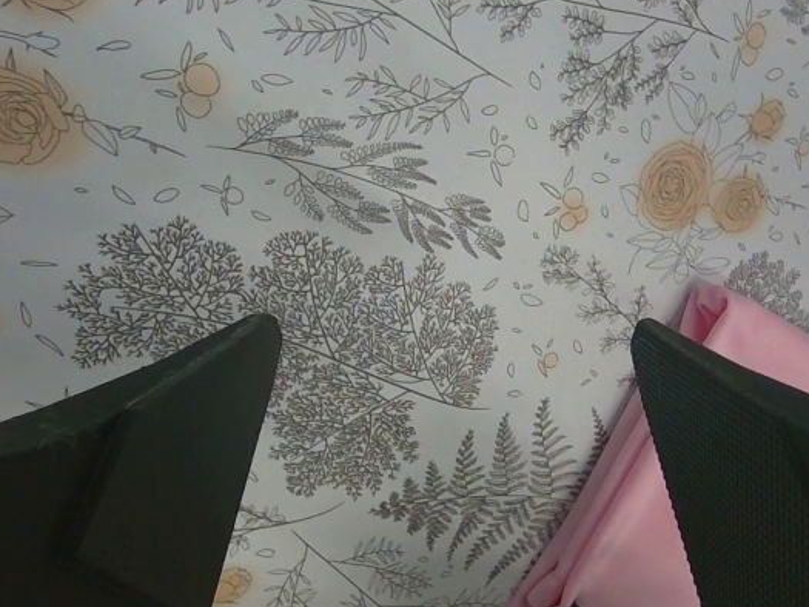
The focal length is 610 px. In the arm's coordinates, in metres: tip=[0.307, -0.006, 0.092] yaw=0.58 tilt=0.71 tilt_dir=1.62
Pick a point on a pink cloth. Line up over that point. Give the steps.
Pink cloth: pixel (617, 560)
Going straight down, the gripper lands at: (367, 252)
Offset right in the picture ~ 0.112 m
Offset up in the picture ~ -0.161 m
Picture right, in the arm's axes = (cos(yaw), sin(yaw)) = (cos(0.58), sin(0.58)) = (0.836, 0.548)
Picture up, in the arm's axes = (-sin(yaw), cos(yaw)) = (-0.548, 0.836)
Move = offset right * picture right + offset up * picture up = 0.112 * (0.836, 0.548) + (-0.161) * (-0.548, 0.836) = (0.182, -0.073) m
Target = tip + move = (0.307, -0.006) + (0.182, -0.073) = (0.489, -0.079) m
Length of the move = sqrt(0.182**2 + (-0.073)**2) = 0.196 m
Lined up before moving (within 0.02 m)? 0.196 >= 0.02, so no
